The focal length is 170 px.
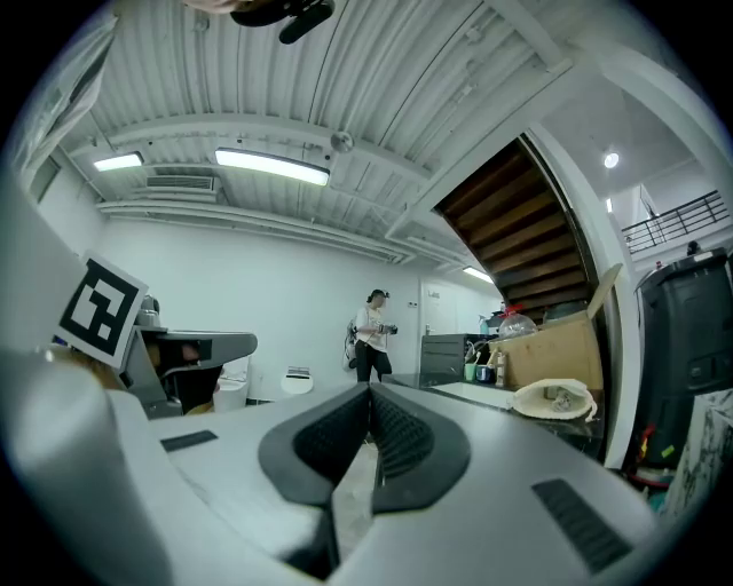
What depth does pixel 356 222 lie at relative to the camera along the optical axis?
272.4cm

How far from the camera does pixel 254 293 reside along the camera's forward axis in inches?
89.48

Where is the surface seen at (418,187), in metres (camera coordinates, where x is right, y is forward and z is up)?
(0.623, 1.933, 1.396)

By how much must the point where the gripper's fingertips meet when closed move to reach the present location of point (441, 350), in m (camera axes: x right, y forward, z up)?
(0.627, 1.285, -0.406)

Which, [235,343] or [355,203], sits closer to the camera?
[235,343]

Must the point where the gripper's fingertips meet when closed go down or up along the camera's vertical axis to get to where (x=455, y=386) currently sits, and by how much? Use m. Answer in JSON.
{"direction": "down", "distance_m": 0.426}

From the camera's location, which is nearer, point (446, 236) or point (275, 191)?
point (275, 191)

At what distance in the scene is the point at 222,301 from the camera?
206.6 centimetres

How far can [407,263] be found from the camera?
11.329ft

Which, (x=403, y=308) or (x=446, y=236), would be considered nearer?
(x=446, y=236)

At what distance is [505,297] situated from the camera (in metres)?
2.405

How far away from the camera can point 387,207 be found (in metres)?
2.070

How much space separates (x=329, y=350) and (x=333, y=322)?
44.3cm

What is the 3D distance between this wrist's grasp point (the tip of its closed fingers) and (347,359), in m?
2.629

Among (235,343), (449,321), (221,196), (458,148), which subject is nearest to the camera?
(235,343)

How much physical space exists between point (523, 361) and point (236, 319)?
9.909 feet

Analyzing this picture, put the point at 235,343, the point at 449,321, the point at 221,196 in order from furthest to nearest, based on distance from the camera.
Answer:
the point at 449,321, the point at 221,196, the point at 235,343

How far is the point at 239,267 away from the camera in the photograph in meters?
2.247

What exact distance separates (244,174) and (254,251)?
113.2 cm

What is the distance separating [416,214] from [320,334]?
217.3 cm

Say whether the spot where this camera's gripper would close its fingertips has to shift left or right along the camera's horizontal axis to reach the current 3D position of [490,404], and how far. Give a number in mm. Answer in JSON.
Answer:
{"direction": "right", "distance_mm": 432}

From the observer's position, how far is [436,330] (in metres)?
3.414

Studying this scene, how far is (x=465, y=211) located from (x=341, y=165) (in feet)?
5.365

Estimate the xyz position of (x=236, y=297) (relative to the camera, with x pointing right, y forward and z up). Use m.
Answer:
(-1.926, 2.159, 0.005)

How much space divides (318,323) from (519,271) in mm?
3071

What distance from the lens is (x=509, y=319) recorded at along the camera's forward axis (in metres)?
0.930

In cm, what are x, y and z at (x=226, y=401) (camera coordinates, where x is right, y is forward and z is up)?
(-156.2, 140.0, -113.6)
